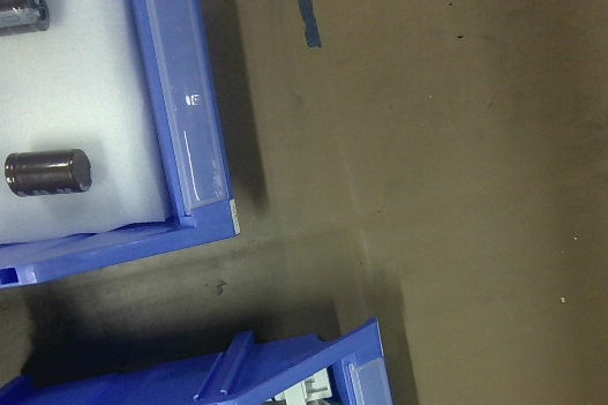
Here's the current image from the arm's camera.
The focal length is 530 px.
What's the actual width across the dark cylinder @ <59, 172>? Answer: 2.9 cm
